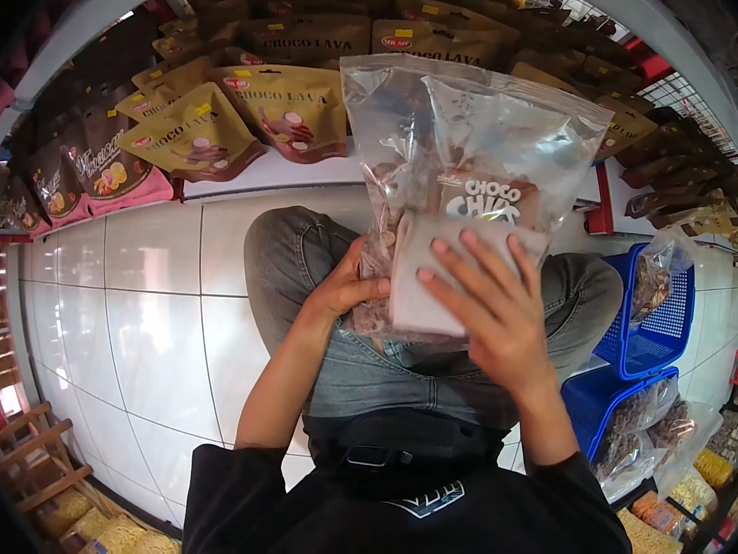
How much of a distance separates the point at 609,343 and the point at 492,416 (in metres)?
0.327

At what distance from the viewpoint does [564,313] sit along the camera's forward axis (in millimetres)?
362

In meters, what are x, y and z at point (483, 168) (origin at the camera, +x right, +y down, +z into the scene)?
(0.105, -0.101, 0.233)

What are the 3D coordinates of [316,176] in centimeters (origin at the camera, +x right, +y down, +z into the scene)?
(-8.8, -16.8, 44.8)

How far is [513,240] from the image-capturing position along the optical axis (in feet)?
0.800

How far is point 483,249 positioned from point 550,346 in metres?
0.270

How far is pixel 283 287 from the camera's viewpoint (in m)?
0.395

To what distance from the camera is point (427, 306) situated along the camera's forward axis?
23.3cm

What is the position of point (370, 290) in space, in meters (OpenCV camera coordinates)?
(0.001, 0.014, 0.296)

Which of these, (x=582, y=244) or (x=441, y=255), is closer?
(x=441, y=255)

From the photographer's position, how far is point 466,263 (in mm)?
233

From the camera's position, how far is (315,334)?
0.365 meters

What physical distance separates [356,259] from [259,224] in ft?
0.562

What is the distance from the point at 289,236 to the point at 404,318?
23.9 cm

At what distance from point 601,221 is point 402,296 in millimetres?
623

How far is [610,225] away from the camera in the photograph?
0.499 m

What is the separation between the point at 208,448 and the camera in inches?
11.52

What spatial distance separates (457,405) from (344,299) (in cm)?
26.0

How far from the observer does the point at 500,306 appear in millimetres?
221
